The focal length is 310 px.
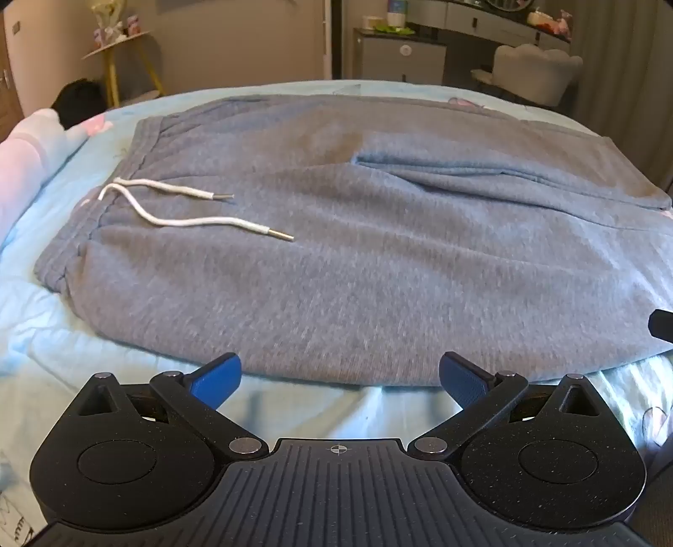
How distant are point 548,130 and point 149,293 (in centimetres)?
68.1

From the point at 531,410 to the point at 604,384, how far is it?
7.87 inches

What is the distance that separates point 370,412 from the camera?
17.8 cm

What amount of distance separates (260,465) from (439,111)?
0.544m

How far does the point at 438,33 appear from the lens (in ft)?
3.580

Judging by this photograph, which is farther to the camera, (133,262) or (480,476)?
(133,262)

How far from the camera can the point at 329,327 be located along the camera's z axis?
0.694 feet

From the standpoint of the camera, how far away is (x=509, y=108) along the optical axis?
51.3cm

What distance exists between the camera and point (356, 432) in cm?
16.9

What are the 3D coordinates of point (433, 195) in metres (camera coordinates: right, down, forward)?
(0.092, -0.090, 0.297)

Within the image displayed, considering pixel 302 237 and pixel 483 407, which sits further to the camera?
pixel 302 237

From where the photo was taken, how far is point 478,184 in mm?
301

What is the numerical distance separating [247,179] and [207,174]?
0.166ft

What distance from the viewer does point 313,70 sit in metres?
1.502

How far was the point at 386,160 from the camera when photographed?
30.4 cm

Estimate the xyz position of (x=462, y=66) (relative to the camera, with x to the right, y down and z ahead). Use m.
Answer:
(0.602, -1.081, 1.203)

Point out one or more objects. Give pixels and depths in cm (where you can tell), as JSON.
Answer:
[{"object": "light blue sheet", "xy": [50, 336]}, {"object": "white drawstring", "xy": [176, 222], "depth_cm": 26.8}]

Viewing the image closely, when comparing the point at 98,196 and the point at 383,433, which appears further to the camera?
the point at 98,196
